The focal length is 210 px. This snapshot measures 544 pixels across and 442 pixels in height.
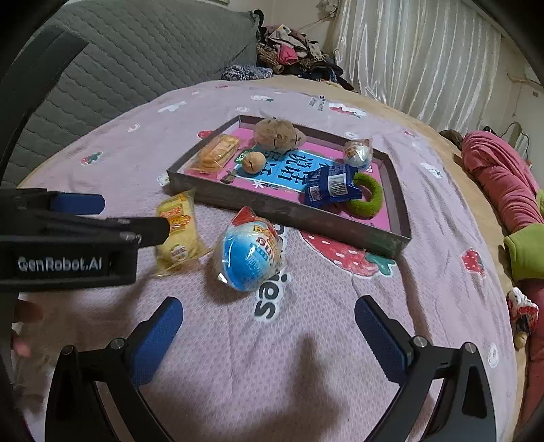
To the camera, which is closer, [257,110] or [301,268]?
[301,268]

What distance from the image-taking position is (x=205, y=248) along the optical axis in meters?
0.17

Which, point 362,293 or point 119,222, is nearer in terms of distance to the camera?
point 119,222

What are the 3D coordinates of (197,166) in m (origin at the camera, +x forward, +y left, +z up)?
(0.264, 0.100, 0.099)

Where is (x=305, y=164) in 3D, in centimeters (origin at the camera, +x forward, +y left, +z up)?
(31.6, -5.6, 11.7)

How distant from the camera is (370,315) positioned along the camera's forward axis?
0.299ft

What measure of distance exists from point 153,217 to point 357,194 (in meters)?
0.20

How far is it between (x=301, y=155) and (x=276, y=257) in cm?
23.6

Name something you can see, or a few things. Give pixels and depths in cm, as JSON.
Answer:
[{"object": "blue-wrapped ball", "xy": [250, 255], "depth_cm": 14.1}]

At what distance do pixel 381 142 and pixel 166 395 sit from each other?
57.9 cm

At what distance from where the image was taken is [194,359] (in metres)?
0.12

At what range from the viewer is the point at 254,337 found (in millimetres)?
141

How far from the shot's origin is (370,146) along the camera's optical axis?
292 mm

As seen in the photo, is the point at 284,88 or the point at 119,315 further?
the point at 284,88

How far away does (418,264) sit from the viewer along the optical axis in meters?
0.20

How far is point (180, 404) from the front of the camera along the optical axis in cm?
9.7

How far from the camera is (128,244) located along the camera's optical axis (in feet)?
0.22

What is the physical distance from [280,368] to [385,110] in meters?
1.33
